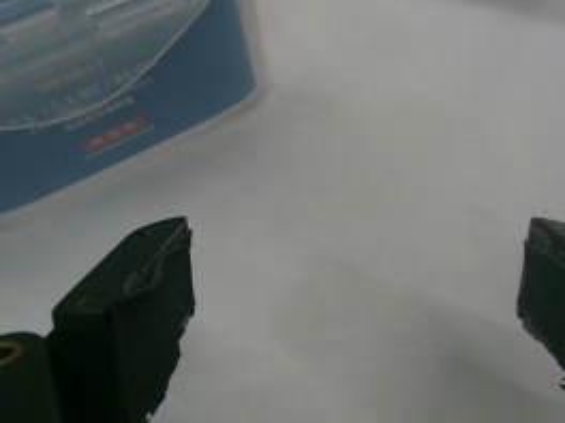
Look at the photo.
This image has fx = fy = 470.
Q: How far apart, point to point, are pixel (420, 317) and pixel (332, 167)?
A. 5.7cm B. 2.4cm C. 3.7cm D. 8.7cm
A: A
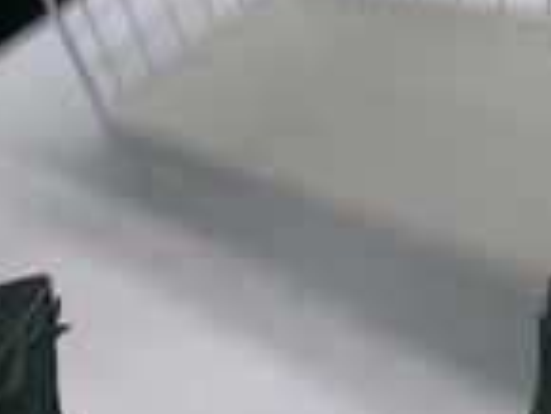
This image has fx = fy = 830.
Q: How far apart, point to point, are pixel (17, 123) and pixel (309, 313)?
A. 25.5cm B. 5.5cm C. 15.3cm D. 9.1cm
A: A
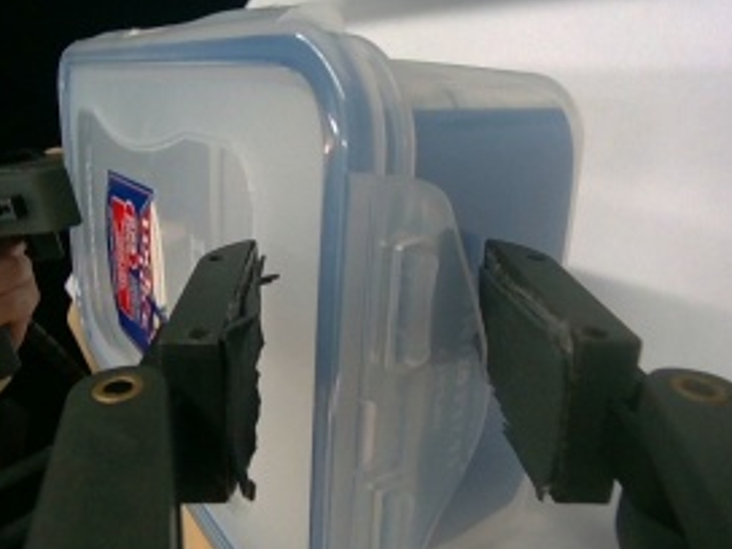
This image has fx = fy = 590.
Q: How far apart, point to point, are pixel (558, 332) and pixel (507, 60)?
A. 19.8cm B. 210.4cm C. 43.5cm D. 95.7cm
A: A
